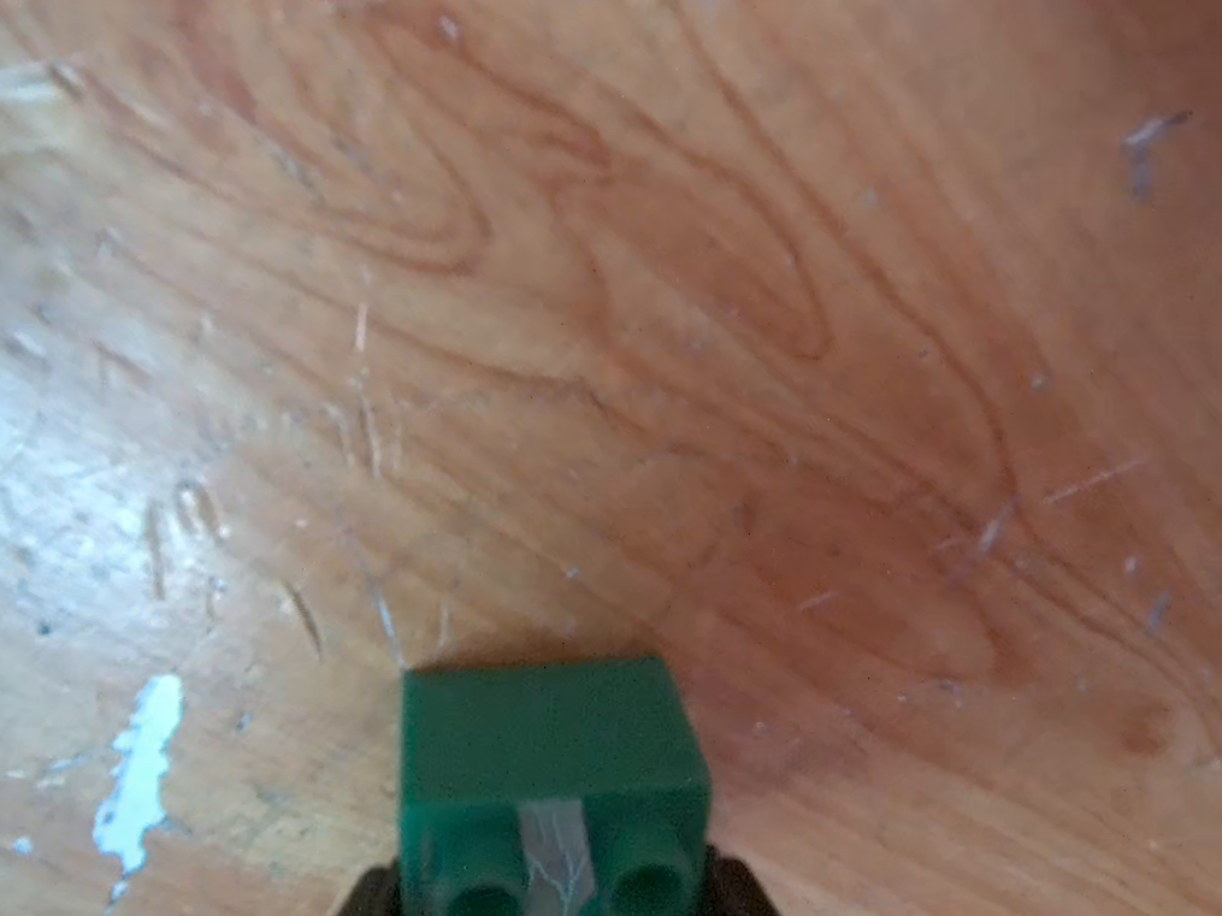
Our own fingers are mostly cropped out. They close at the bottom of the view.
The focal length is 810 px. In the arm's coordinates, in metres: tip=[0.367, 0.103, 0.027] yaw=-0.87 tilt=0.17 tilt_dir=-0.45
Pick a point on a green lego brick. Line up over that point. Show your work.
Green lego brick: pixel (550, 758)
Where the gripper would land: (560, 908)
Error right in the picture ≈ -0.001 m
Error up in the picture ≈ 0.023 m
Picture right, in the arm's axes = (cos(yaw), sin(yaw)) = (cos(-0.87), sin(-0.87)) = (0.645, -0.764)
Picture up, in the arm's axes = (-sin(yaw), cos(yaw)) = (0.764, 0.645)
Move = error right · picture right + error up · picture up = -0.001 · (0.645, -0.764) + 0.023 · (0.764, 0.645) = (0.017, 0.016) m
Goal = tip + move = (0.367, 0.103) + (0.017, 0.016) = (0.384, 0.119) m
Length of the move = √(0.017² + 0.016²) = 0.023 m
Lined up before moving (within 0.02 m)? 0.023 ≥ 0.02, so no
